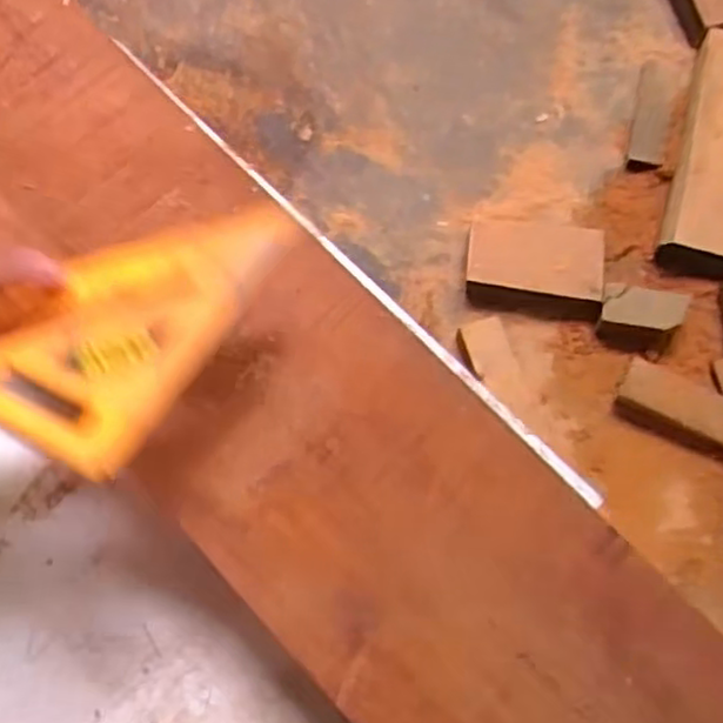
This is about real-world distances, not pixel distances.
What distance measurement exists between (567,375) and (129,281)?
76.3 centimetres

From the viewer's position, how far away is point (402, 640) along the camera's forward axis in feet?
1.485

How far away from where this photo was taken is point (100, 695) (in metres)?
0.515

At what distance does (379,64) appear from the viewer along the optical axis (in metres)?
1.276

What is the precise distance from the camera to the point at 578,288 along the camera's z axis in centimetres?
107.7

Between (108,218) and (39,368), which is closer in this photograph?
(39,368)

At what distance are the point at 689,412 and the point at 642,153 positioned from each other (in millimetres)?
385

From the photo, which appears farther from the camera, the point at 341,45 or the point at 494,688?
the point at 341,45

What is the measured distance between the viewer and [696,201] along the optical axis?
110.4 cm

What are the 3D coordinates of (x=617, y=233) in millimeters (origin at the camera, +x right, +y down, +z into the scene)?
(362, -181, 1145)

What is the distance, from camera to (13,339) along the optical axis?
0.441 meters

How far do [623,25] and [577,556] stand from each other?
1031 millimetres

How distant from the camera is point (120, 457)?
15.81 inches

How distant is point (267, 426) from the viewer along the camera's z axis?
0.502m

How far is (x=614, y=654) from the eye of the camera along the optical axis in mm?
444

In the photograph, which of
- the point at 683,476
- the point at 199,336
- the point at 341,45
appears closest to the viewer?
the point at 199,336

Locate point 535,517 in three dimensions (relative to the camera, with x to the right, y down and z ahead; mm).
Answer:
(101, 91, 471)

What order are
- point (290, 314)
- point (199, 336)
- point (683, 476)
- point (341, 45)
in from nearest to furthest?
point (199, 336) → point (290, 314) → point (683, 476) → point (341, 45)

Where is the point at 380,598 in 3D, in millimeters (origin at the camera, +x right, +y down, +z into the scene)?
(11, 133, 458)

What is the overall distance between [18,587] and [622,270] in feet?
2.874

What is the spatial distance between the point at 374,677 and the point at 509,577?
9.3cm

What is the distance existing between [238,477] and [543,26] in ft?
3.308

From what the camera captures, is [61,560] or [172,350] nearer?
[172,350]
